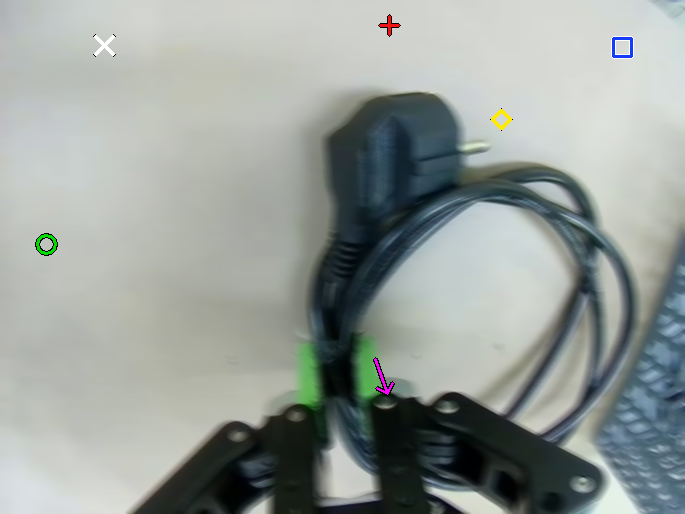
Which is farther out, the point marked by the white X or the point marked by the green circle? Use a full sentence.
From the camera's viewpoint, the farther of the point marked by the white X and the point marked by the green circle is the point marked by the green circle.

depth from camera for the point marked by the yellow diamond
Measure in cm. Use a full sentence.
Relative to the camera, the point marked by the yellow diamond sits at a depth of 14.2 cm.

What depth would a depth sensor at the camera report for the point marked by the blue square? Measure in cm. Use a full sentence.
Relative to the camera, the point marked by the blue square sits at a depth of 13.5 cm.

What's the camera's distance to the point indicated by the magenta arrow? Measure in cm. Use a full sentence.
The camera depth at the point indicated by the magenta arrow is 10.8 cm.

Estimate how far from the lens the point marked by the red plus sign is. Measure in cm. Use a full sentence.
Looking through the camera, the point marked by the red plus sign is about 12.5 cm away.

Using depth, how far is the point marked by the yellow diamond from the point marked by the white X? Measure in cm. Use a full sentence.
The 3D distance between the point marked by the yellow diamond and the point marked by the white X comes to 16.1 cm.

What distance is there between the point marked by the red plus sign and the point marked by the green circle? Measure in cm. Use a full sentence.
The actual distance between the point marked by the red plus sign and the point marked by the green circle is close to 16.6 cm.

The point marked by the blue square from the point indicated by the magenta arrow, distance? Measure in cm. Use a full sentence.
In the real scene, the point marked by the blue square and the point indicated by the magenta arrow are separated by 19.3 cm, point to point.

